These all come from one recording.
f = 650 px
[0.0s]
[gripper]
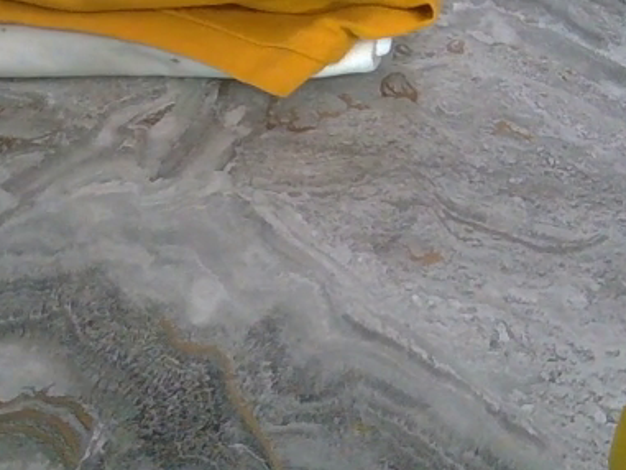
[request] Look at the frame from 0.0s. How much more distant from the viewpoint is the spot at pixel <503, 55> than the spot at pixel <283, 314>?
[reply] ~0.07m.
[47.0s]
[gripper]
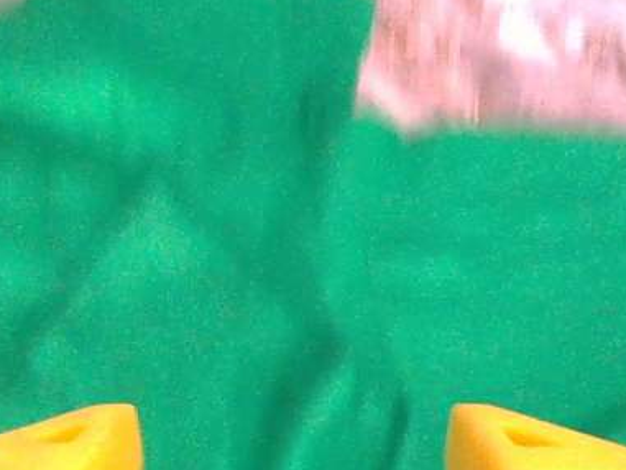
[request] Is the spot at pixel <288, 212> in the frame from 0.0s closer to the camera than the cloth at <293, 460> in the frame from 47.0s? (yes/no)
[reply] Yes.
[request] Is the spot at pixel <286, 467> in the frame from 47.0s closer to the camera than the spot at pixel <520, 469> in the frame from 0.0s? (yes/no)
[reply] No.
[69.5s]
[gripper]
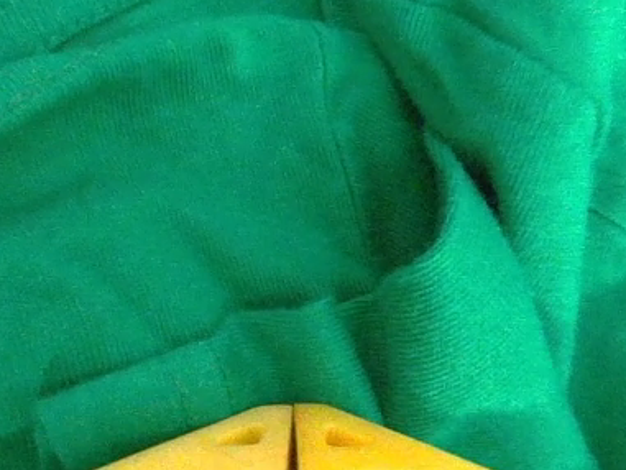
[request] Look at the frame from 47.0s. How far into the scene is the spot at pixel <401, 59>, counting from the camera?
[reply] ~0.31m.
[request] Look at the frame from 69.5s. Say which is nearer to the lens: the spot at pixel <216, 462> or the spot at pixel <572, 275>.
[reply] The spot at pixel <216, 462>.
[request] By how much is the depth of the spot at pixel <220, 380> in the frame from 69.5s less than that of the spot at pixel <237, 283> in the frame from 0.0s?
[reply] 0.10m.
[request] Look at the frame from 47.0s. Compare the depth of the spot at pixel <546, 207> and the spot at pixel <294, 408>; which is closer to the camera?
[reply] The spot at pixel <294, 408>.
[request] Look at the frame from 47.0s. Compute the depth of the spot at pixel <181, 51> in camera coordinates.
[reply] ~0.26m.
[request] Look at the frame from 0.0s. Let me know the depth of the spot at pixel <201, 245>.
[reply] ~0.20m.
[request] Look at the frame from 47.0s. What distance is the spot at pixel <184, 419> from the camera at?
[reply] ~0.25m.
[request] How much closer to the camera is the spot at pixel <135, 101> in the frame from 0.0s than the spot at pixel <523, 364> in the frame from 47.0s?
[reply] 0.08m.
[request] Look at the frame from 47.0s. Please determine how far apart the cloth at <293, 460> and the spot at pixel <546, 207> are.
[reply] ~0.17m.
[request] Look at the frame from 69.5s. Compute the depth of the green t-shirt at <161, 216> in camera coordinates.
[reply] ~0.09m.
